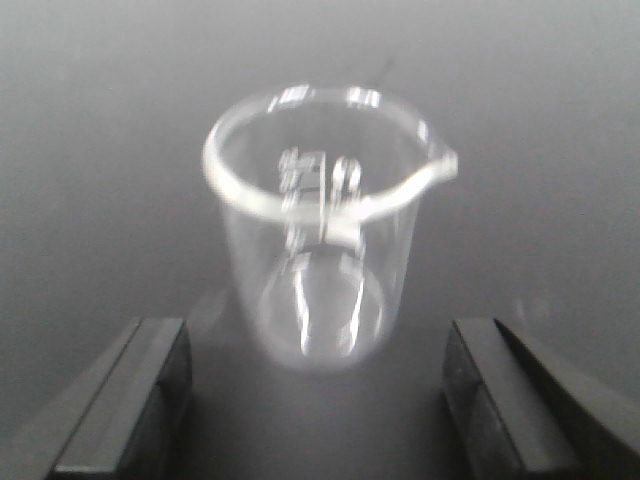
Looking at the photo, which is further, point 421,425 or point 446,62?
point 446,62

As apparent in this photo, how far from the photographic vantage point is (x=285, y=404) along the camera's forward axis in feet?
0.41

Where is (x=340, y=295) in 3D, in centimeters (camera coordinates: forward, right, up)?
(15.4, 0.7, -2.2)

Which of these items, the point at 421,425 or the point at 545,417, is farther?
the point at 421,425

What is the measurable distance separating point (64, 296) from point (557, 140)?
199 mm

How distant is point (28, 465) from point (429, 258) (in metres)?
0.12

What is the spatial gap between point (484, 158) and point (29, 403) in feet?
0.58

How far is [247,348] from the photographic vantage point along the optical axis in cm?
13.8

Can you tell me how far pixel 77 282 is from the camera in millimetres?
156

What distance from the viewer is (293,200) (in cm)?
15.8

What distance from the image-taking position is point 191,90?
247 millimetres

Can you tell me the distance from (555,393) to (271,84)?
0.20 m

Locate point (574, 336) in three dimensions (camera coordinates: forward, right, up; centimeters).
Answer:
(14.1, 7.2, -3.2)

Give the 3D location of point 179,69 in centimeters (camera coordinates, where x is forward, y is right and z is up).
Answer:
(26.8, -7.5, 8.3)

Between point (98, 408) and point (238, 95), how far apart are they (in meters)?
0.18

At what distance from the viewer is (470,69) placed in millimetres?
263

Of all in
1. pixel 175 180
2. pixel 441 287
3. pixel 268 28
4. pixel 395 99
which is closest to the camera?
pixel 441 287

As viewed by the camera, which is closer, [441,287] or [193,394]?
[193,394]

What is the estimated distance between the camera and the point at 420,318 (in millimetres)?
145

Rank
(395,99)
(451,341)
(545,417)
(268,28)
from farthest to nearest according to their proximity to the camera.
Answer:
(268,28) > (395,99) > (451,341) > (545,417)

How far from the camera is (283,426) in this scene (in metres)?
0.12

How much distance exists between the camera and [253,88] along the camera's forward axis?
0.25 meters

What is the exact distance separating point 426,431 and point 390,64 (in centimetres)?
20.0
